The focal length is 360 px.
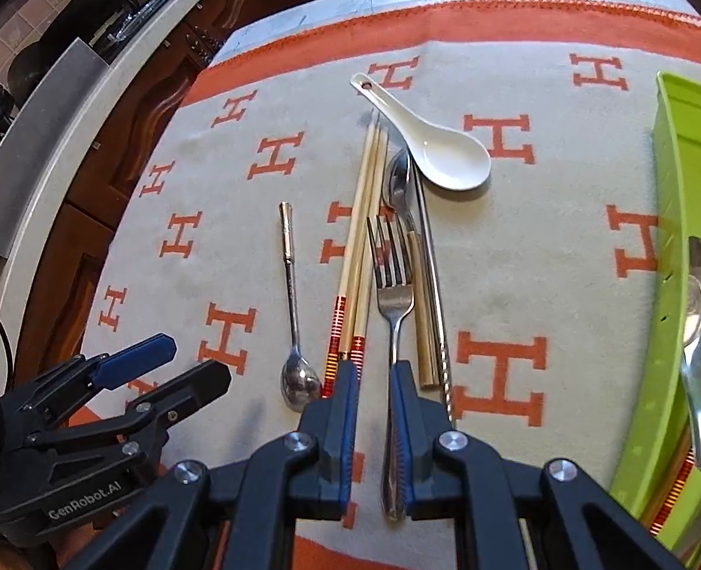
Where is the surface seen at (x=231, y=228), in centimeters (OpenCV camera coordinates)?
(-9.3, -4.4, 26.9)

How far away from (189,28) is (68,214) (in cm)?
42.1

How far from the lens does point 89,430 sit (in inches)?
4.26

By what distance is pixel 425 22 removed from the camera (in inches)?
10.89

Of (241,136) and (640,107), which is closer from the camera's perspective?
(640,107)

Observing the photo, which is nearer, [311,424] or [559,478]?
[559,478]

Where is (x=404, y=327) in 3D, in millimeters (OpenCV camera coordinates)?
(28, 23, 189)

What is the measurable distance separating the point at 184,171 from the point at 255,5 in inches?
25.77

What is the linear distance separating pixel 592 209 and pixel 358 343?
15.3cm

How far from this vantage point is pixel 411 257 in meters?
0.199

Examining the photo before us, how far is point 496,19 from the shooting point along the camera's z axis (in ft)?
0.812

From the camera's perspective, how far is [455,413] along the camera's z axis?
0.163 metres

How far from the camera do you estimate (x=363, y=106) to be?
0.261 metres

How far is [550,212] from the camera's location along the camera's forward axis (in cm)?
17.7

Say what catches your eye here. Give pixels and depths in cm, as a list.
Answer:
- white ceramic spoon (430, 149): 21.5 cm
- steel chopstick (439, 308): 18.2 cm
- metal spoon (398, 184): 21.7 cm

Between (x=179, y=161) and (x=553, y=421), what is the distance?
401mm

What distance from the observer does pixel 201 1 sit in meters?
0.508

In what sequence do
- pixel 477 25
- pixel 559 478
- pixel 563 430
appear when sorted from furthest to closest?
pixel 477 25
pixel 563 430
pixel 559 478
